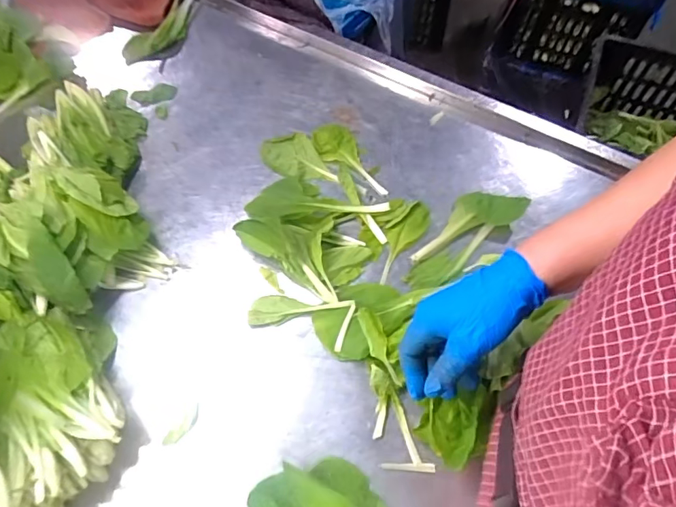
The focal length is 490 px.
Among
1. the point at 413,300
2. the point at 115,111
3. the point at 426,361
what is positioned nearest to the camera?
the point at 426,361

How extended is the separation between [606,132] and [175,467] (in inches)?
41.98

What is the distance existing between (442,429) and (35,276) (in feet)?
1.389

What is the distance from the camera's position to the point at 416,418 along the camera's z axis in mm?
487

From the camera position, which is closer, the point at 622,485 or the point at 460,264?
the point at 622,485

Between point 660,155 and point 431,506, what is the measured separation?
1.187 feet

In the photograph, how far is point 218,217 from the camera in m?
0.585

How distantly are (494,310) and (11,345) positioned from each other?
1.423 feet

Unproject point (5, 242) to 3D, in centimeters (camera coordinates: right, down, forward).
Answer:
(-33.2, -1.1, 48.7)

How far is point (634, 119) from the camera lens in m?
1.066

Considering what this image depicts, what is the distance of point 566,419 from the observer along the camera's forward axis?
0.820 ft

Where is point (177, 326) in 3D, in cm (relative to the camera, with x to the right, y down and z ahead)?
(-17.9, 8.2, 54.4)

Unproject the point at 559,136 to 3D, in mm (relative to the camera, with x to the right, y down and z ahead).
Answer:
(274, -144, 604)

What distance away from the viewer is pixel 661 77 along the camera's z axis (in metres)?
1.011

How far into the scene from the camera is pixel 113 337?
526 mm

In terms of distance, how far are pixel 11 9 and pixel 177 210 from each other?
0.397m

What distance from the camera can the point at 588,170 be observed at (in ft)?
1.962

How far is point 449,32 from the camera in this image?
5.271ft

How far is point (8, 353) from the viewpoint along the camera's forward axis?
447mm

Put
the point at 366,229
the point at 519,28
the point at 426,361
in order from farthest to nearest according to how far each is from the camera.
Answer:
the point at 519,28, the point at 366,229, the point at 426,361

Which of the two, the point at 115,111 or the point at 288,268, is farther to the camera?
the point at 115,111

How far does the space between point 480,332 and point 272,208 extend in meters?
0.285

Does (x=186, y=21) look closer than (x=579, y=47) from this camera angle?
Yes
